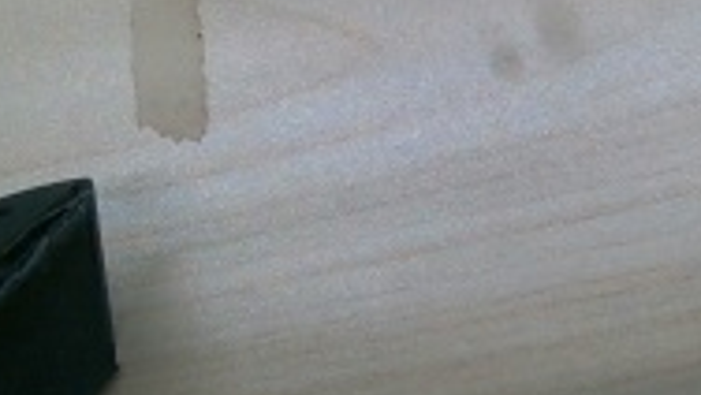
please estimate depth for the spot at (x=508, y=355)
9.6 cm
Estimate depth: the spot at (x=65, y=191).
8.5 cm
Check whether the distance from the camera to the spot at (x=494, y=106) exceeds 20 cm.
No
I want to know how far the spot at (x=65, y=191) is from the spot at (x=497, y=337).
5.1 cm
